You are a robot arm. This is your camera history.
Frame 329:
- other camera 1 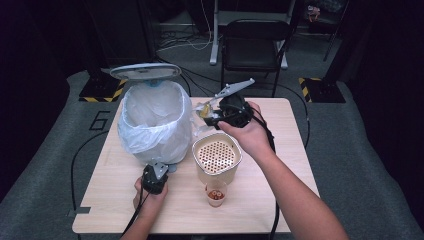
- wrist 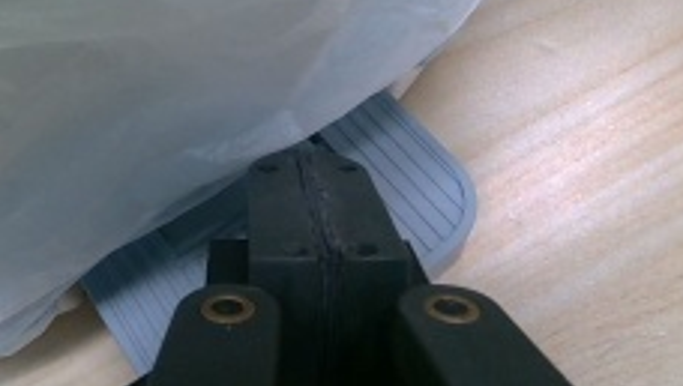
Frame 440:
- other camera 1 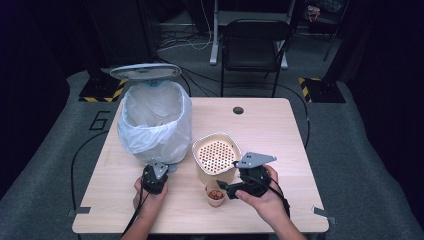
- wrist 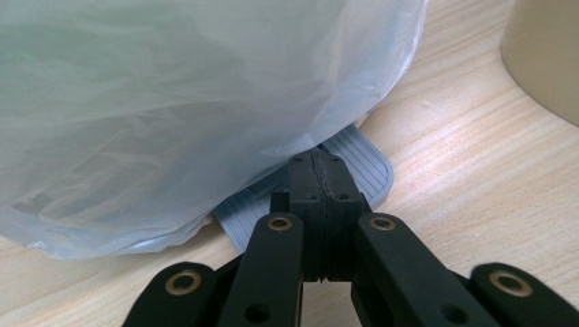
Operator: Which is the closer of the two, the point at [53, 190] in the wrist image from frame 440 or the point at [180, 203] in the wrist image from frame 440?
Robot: point at [53, 190] in the wrist image from frame 440
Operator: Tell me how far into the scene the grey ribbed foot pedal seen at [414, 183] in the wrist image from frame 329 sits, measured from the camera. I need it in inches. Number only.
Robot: 4.8
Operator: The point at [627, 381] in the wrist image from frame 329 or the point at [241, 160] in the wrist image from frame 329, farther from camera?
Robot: point at [627, 381] in the wrist image from frame 329
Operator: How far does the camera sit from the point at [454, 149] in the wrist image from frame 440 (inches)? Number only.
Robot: 5.1
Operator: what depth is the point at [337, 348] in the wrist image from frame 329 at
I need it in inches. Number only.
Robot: 3.0
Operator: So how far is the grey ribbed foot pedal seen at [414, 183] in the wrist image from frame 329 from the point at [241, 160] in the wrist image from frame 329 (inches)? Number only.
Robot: 1.6
